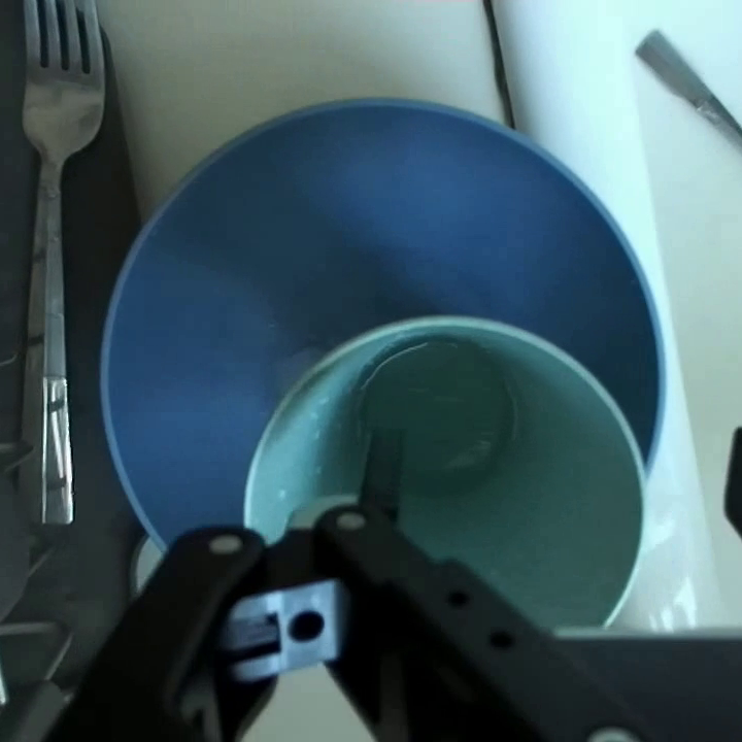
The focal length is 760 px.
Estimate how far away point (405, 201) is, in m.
0.254
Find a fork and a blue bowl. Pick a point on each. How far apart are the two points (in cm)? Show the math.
Fork: pixel (65, 47), depth: about 24.5 cm
Blue bowl: pixel (380, 212), depth: about 25.9 cm
Gap across the image: about 11.3 cm
Depth gap = 25.9 - 24.5 = 1.4 cm
Straight-line distance = sqrt(gap across the image^2 + depth gap^2) = sqrt(11.3^2 + 1.4^2) = 11.4 cm
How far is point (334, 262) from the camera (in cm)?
27.4
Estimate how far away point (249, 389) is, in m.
0.280
